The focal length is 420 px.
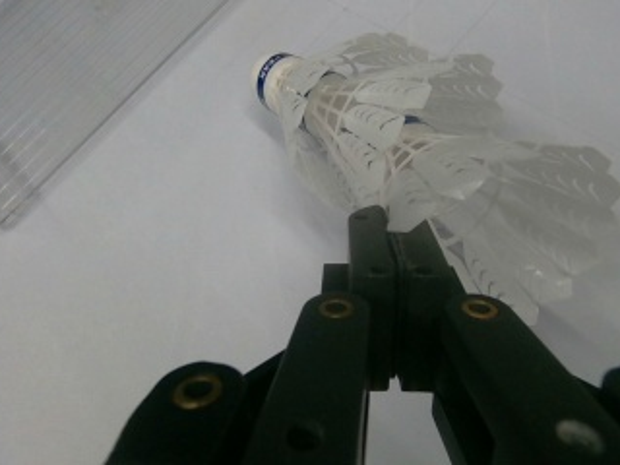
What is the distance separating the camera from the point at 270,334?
164 millimetres

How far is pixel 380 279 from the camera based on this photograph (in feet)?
0.26

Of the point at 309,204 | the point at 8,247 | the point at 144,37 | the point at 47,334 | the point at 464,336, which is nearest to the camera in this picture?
the point at 464,336

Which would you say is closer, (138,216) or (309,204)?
(309,204)

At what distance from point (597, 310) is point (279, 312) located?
11.2 centimetres

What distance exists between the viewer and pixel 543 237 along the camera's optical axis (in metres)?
0.11

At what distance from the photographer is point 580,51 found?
0.527ft

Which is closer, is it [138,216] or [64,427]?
[64,427]

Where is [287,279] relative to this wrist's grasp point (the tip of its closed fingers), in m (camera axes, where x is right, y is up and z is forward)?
(-0.028, -0.012, 0.058)

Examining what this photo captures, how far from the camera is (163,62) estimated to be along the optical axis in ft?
0.77

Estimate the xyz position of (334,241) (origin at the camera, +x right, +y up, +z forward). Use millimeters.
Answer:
(10, -3, 168)

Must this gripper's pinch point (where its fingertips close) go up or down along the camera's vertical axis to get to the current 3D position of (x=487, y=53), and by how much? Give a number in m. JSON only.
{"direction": "up", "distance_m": 0.084}

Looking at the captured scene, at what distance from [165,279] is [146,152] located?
70 mm

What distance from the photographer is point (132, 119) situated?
0.23m

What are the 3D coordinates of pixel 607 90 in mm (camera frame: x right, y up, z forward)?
(115, 55, 152)

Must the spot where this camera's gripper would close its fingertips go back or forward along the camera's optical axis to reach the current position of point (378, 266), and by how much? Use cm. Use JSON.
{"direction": "back", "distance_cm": 2.8}

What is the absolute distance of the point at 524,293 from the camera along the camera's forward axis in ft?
0.37

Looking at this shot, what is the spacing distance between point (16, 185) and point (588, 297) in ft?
0.89

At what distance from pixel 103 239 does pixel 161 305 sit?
49 mm

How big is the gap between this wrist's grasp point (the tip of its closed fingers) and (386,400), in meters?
0.06

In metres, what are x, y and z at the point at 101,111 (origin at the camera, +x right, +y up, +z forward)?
(-0.110, 0.065, 0.235)

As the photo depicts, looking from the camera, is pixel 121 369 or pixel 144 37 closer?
pixel 121 369

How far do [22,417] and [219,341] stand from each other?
9.3 cm

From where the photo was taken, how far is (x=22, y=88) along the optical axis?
10.37 inches

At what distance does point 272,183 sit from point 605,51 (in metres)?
0.15

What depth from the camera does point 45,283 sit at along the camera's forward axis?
20.8 centimetres

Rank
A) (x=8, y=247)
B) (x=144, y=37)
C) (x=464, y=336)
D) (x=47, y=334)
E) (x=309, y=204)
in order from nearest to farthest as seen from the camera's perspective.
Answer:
(x=464, y=336) < (x=309, y=204) < (x=47, y=334) < (x=8, y=247) < (x=144, y=37)
